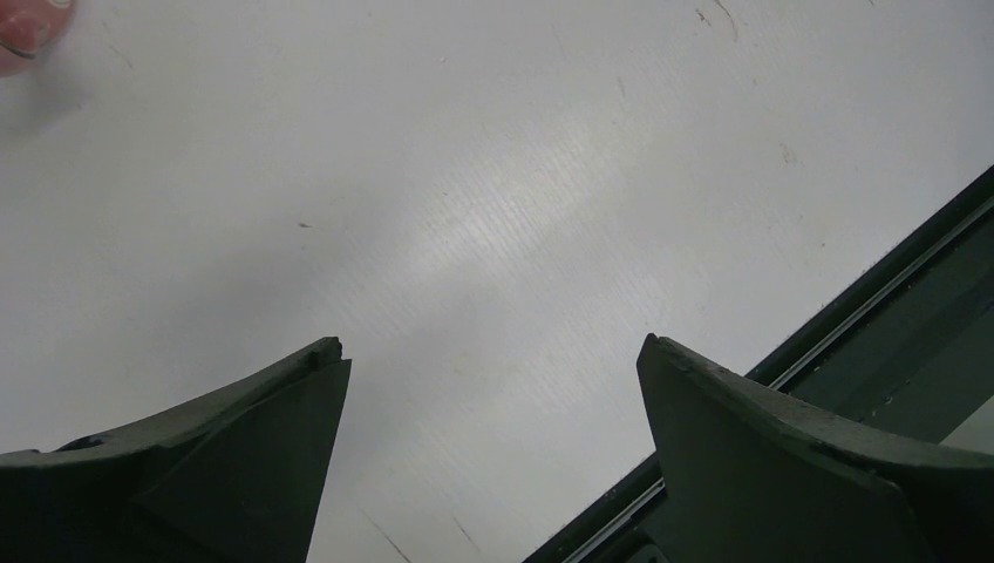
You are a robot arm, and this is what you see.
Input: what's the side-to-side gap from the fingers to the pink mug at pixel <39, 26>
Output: My estimate is 23.9 centimeters left.
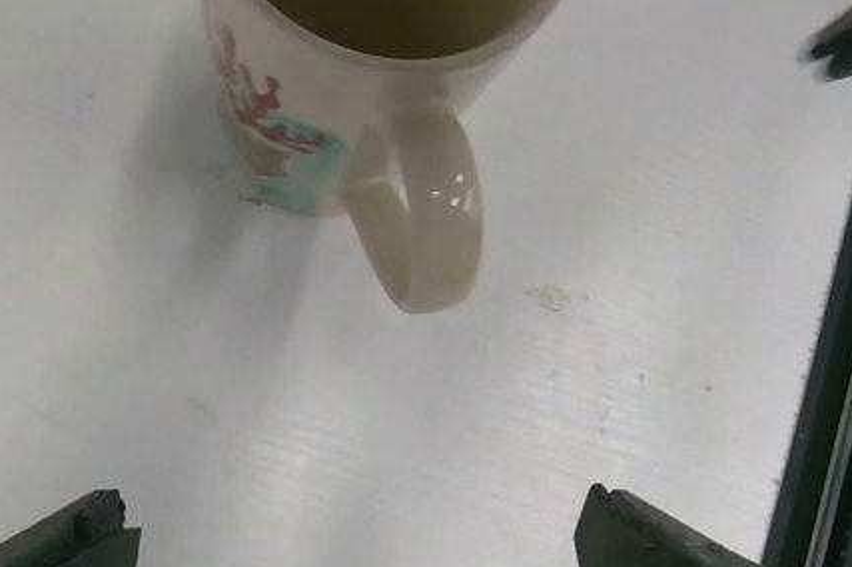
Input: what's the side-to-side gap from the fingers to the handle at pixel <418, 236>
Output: My estimate is 1.4 centimeters right.
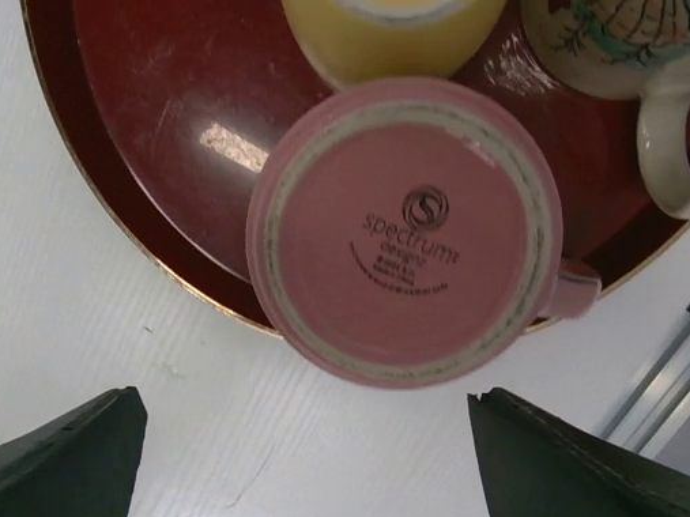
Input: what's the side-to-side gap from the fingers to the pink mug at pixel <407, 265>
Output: My estimate is 2.8 centimeters right.
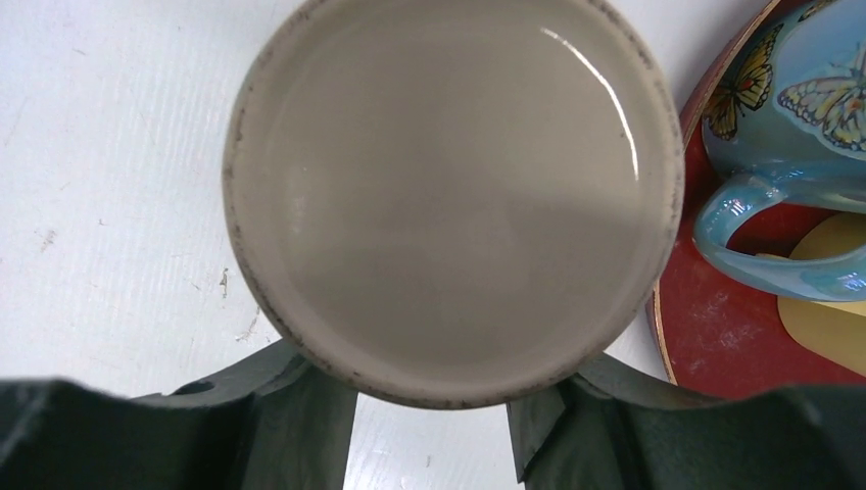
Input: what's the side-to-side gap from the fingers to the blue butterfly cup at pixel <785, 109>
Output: My estimate is 12.9 centimeters right.
